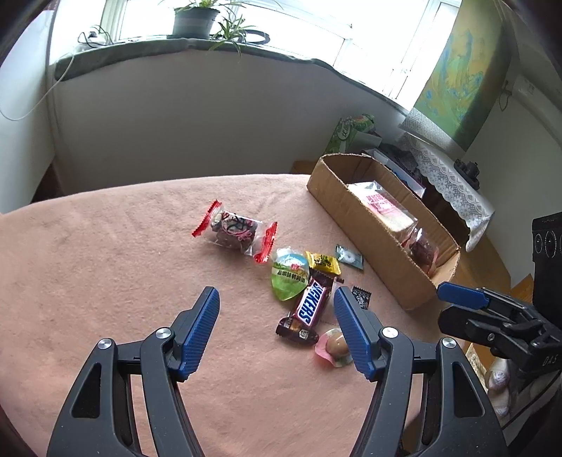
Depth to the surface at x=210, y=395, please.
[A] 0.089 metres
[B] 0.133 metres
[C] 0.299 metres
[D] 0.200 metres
B
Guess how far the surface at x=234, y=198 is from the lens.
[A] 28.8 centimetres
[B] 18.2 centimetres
A
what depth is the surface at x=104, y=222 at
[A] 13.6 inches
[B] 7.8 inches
B
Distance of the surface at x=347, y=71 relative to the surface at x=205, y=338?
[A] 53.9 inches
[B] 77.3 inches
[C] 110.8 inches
B
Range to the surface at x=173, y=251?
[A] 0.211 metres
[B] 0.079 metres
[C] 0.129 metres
A
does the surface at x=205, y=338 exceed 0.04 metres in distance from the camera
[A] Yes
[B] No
A
